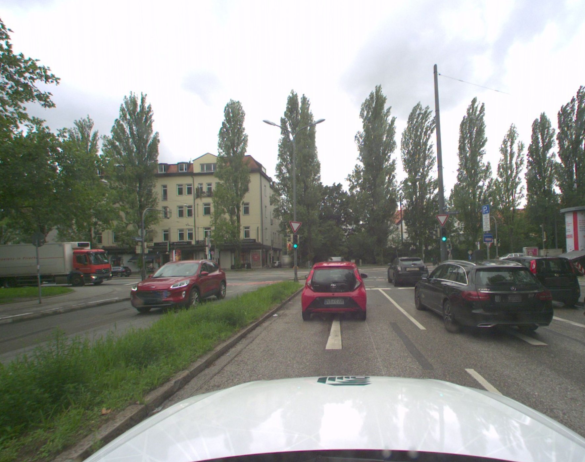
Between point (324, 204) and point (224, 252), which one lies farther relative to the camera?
point (324, 204)

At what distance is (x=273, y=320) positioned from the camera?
309 inches

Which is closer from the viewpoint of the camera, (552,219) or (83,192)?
(83,192)

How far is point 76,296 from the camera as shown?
17.2 metres

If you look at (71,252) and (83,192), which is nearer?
(83,192)

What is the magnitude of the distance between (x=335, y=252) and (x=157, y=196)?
34789 mm

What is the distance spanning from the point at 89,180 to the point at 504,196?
205ft

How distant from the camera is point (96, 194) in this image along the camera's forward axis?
17.9 metres

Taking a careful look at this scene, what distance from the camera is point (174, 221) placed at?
63.7 m

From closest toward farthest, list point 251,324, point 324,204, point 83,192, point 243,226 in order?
point 251,324 → point 83,192 → point 243,226 → point 324,204

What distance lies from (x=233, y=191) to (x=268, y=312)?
4582cm

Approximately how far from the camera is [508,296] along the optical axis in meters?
5.10

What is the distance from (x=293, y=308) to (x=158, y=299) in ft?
14.3

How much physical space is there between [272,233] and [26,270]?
46920 mm

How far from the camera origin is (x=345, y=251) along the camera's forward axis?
58803 mm

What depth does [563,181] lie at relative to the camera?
2148 inches

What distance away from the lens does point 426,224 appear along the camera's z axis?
54.5 metres

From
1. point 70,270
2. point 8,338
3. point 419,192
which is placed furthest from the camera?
point 419,192

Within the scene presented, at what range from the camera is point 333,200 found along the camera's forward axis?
6839 cm

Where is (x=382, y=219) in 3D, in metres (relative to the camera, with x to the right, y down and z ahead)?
(14.36, -1.80, 48.96)

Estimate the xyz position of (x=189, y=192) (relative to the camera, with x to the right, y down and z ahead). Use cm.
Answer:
(-2030, -764, 7060)

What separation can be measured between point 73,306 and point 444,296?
44.6ft

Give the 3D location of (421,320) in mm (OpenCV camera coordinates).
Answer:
(3200, 2167, 7394)
